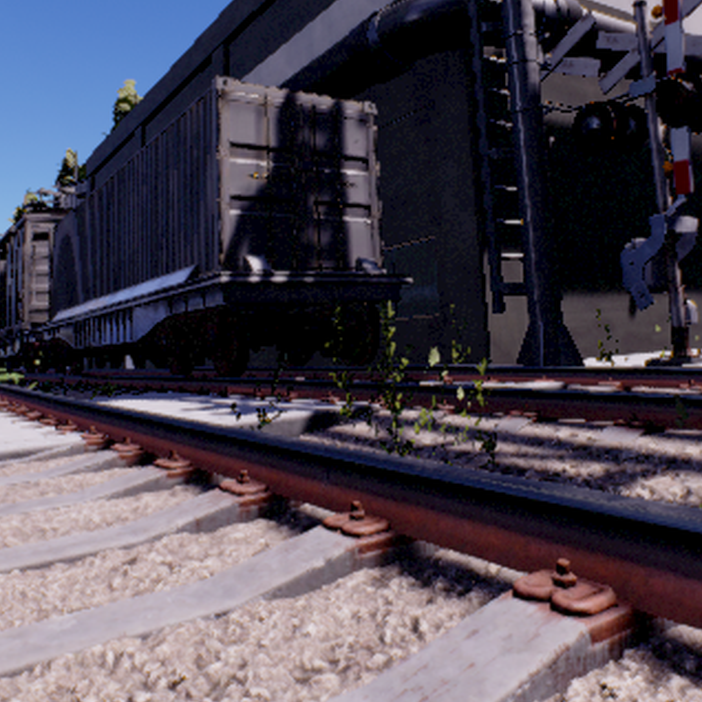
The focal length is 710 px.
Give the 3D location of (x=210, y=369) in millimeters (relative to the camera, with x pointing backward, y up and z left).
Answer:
(-15087, -236, 2853)

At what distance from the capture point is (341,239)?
9.99 m

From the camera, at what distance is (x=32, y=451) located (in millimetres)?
4685

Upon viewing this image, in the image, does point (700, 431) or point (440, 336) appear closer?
point (700, 431)

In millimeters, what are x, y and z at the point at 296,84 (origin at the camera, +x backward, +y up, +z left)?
(-14048, 5593, 1123)

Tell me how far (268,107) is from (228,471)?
24.3ft

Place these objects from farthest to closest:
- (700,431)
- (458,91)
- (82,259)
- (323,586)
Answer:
(82,259) → (458,91) → (700,431) → (323,586)

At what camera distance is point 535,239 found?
9020 mm

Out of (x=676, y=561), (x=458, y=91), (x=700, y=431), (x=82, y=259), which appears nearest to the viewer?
(x=676, y=561)

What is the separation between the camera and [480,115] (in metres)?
9.39

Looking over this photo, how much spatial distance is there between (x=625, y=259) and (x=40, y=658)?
9.25 meters

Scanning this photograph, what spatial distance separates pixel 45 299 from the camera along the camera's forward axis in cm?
2144

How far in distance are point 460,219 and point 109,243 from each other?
7.04 metres

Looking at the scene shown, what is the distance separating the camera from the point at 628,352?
13822 millimetres

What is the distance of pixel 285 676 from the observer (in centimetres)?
151

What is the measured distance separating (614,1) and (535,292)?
922 cm

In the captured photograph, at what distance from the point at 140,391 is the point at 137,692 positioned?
10.1 metres

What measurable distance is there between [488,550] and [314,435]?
376 cm

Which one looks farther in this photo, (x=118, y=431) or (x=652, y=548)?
(x=118, y=431)

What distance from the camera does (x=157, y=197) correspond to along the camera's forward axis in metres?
11.5

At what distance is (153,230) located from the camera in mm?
11740

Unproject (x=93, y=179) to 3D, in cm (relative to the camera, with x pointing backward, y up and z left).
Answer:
(-3626, 907, 1321)

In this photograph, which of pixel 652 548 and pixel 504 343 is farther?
pixel 504 343
